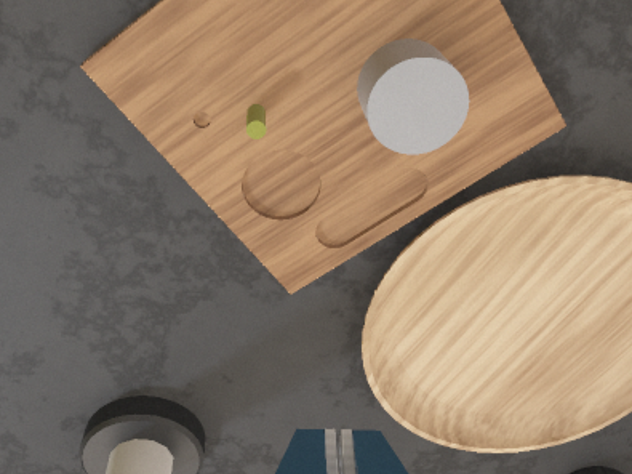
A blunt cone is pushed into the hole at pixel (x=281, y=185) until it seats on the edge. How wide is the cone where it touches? 46 millimeters
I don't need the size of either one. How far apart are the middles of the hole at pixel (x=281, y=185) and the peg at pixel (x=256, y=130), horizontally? 48 millimeters
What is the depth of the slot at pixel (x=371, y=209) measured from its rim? 4 millimeters
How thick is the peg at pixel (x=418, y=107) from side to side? 51 millimeters
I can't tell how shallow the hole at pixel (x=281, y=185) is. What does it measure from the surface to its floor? 4 millimeters
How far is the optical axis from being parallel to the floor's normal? 33 deg
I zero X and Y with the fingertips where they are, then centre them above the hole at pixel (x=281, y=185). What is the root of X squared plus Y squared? 63 millimeters
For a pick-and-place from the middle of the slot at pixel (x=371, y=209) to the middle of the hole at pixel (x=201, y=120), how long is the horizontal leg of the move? 114 millimeters
